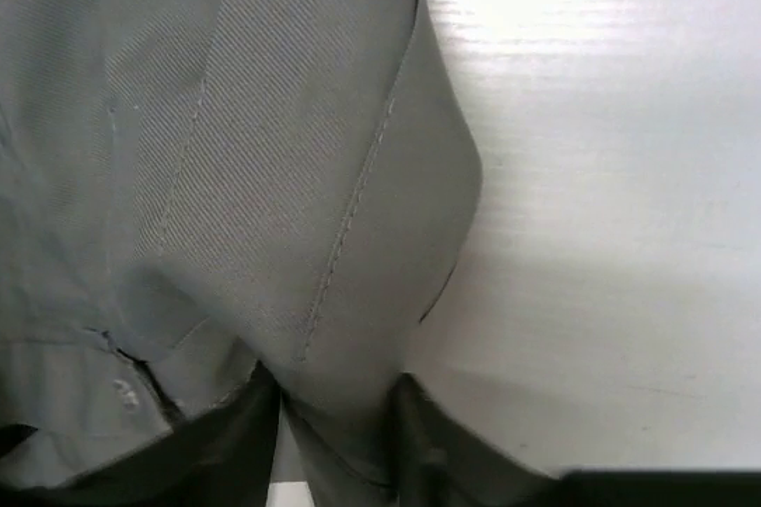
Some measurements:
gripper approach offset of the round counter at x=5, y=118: no round counter in view
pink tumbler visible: nope
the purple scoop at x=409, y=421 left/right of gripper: not visible
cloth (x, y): x=259, y=192
